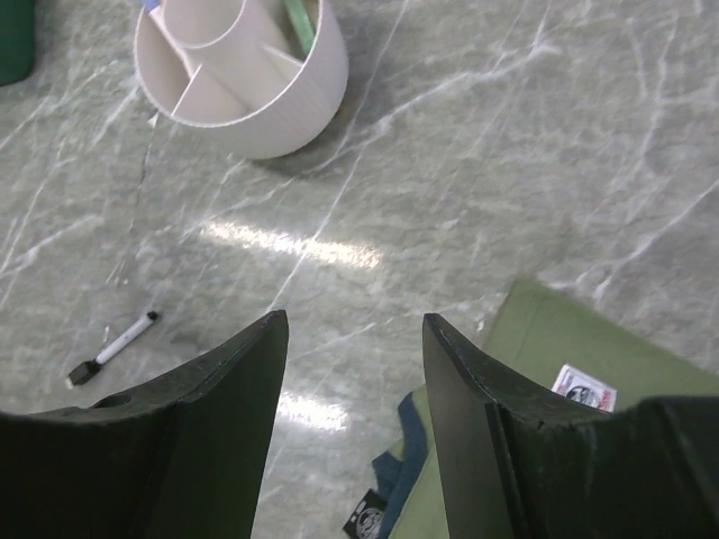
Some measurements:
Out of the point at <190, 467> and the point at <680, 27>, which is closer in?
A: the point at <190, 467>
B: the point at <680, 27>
A

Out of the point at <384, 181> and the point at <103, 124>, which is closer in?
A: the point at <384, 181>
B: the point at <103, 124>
A

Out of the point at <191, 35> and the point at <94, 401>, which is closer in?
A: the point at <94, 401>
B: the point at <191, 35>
B

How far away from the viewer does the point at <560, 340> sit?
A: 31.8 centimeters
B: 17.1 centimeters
A

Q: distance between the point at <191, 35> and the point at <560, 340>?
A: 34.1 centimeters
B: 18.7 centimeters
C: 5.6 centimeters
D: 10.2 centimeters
A

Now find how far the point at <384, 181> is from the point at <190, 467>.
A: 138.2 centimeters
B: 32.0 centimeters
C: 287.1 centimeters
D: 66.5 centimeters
B

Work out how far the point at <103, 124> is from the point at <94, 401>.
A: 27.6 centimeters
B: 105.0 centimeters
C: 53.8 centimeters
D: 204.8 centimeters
A

